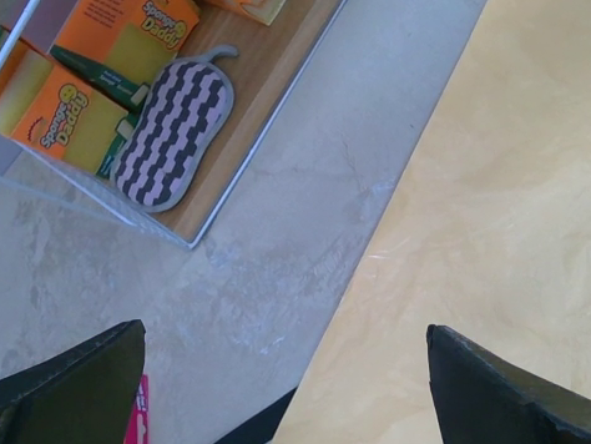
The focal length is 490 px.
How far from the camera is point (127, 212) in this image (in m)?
0.424

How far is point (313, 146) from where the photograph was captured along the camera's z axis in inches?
17.72

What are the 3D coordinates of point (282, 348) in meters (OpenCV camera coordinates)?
(-0.011, 0.110, 0.416)

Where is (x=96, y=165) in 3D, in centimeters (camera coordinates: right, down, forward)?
(-19.4, -5.5, 48.3)

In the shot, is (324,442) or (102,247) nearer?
(324,442)

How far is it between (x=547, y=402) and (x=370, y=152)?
14.17 inches

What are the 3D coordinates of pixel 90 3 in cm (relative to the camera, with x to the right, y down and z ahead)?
(-18.7, -19.9, 46.0)

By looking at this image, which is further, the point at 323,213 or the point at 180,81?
the point at 180,81

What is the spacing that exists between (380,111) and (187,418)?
0.325 metres

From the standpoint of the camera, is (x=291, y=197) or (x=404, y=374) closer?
(x=404, y=374)

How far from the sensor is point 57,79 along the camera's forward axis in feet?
1.349

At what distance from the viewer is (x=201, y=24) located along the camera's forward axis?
1.659 ft

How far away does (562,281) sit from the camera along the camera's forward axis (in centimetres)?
35.3

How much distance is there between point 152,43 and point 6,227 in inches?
10.62

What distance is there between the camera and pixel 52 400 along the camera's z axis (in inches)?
3.68

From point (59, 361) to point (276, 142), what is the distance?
373 mm

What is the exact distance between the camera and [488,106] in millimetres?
402

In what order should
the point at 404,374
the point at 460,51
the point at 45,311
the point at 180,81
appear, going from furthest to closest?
1. the point at 45,311
2. the point at 180,81
3. the point at 460,51
4. the point at 404,374

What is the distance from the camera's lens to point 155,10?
0.458 m

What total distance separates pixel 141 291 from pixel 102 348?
373 mm

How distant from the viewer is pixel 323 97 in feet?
1.503

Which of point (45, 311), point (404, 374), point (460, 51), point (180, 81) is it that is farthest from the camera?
point (45, 311)

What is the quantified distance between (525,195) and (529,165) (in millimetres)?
25
